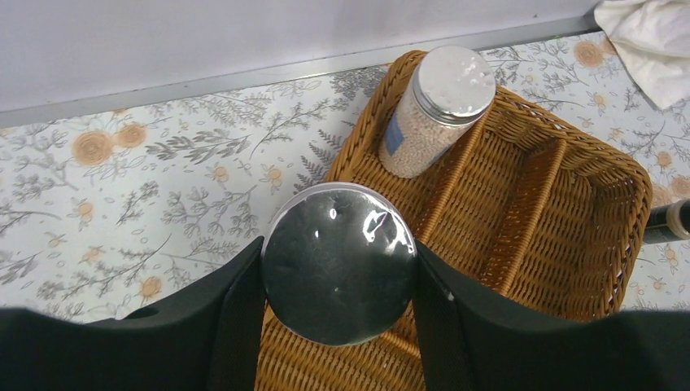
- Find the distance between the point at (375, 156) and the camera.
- 15.2 in.
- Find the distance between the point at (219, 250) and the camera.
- 14.1 in.
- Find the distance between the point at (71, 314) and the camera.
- 13.0 in.
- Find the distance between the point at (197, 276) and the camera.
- 13.8 in.
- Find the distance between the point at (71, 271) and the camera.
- 13.4 in.
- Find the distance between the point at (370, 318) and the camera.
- 4.9 in.
